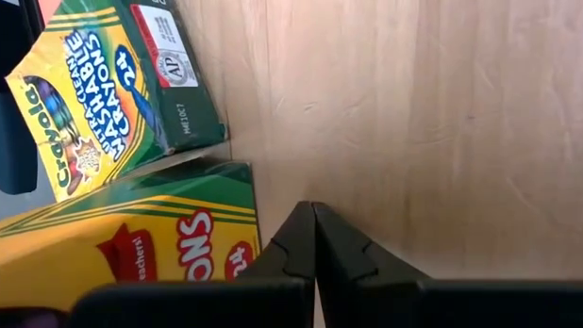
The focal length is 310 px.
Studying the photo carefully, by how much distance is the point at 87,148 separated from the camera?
13.4 cm

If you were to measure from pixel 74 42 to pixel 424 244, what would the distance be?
0.150 metres

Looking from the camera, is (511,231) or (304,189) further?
(304,189)

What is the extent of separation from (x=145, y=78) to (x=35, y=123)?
0.297 ft

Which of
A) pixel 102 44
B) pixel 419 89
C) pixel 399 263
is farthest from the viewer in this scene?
pixel 102 44

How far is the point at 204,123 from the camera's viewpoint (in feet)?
0.387

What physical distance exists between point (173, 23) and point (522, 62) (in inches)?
4.39

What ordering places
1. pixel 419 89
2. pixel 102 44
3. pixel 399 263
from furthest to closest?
pixel 102 44, pixel 419 89, pixel 399 263

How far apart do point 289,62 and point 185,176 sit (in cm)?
5.4

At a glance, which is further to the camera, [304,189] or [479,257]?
[304,189]

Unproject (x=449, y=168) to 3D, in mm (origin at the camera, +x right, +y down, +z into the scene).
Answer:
(45, 1, 87)

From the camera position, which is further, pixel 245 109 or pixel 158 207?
pixel 245 109

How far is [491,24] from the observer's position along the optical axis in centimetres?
7.5

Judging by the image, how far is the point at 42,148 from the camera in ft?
0.496

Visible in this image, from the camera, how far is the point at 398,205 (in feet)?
0.320

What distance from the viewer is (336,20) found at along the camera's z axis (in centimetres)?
9.2

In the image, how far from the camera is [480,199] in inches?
3.37

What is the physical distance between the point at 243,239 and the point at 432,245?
0.067 m

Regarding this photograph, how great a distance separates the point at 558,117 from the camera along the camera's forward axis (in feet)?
0.240

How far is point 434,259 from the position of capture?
96mm

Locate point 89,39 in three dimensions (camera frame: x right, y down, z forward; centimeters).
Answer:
(-7.8, -4.8, 11.6)

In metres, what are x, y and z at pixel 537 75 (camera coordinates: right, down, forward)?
(0.058, -0.021, 0.073)
